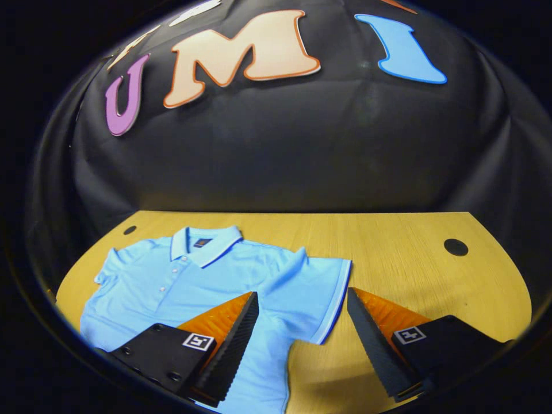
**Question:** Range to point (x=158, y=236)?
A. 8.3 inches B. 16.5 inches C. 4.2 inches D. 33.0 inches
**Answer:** B

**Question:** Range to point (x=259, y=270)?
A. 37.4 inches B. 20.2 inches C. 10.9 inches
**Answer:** C

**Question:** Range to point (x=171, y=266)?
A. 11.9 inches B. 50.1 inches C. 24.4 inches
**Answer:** A

